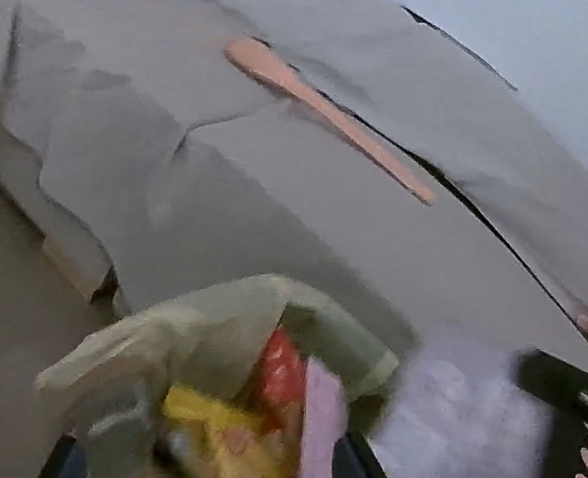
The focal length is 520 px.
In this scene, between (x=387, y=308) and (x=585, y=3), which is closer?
(x=387, y=308)

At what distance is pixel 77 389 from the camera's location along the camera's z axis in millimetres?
188

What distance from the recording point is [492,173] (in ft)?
3.521

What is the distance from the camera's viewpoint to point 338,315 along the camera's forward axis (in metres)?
0.321

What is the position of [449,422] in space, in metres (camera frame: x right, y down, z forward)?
(0.065, 0.071, 0.193)

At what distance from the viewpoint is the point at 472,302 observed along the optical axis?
27.17 inches

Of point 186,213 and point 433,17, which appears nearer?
point 186,213

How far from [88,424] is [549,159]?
1.105 metres

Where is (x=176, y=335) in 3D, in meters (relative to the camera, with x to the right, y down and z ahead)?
(-0.055, 0.045, 0.234)

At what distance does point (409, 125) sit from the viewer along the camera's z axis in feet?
3.688

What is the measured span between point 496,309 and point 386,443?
1.974 feet

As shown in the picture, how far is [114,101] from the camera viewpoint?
676 millimetres

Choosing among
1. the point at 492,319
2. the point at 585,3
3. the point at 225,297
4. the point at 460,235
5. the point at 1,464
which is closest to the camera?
the point at 225,297

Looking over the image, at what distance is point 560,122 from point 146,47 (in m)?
1.019

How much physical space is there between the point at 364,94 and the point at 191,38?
16.95 inches

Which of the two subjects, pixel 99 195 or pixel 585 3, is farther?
pixel 585 3

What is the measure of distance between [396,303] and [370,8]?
0.820 metres

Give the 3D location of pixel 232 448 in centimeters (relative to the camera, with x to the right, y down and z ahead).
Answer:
(-2.6, 9.1, 21.0)

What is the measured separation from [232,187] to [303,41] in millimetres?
689

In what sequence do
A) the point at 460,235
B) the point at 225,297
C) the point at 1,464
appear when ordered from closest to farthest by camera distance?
the point at 225,297 → the point at 1,464 → the point at 460,235

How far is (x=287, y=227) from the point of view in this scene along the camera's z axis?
0.619 meters

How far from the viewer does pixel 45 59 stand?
712mm

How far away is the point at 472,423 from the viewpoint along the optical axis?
191mm
